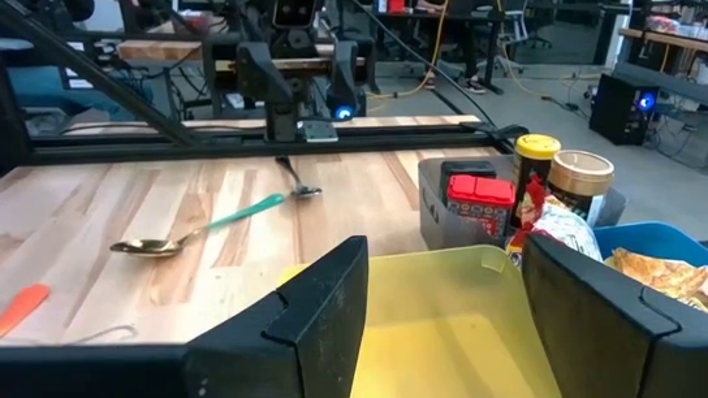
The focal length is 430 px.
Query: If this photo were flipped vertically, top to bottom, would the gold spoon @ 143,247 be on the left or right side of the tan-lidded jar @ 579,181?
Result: left
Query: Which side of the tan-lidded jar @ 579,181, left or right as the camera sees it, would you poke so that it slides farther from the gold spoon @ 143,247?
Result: left
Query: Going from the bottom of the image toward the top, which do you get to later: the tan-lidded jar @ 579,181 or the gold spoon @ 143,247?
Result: the tan-lidded jar
